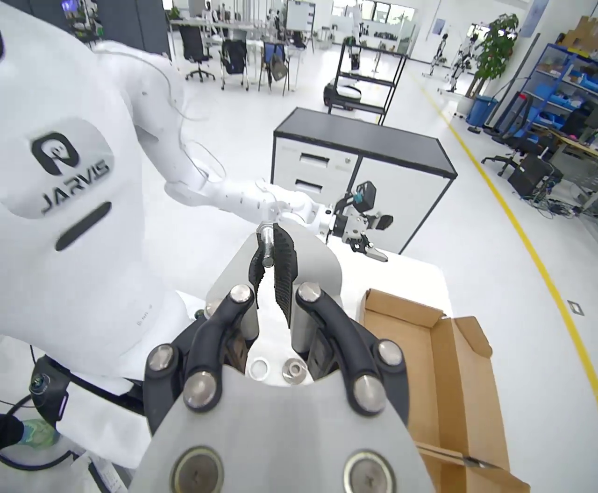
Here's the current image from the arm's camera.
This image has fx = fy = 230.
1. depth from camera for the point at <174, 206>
Around 1.855 meters
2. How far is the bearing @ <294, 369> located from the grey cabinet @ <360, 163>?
Around 0.799 meters
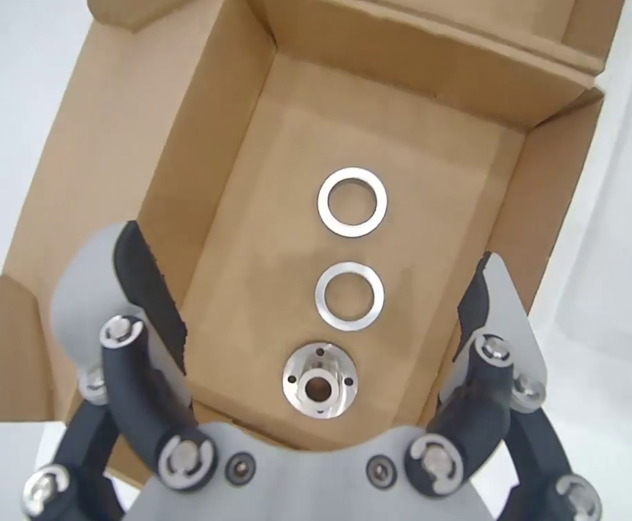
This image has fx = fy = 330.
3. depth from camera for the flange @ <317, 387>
Around 0.253 meters
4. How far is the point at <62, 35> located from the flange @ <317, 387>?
Around 0.516 meters
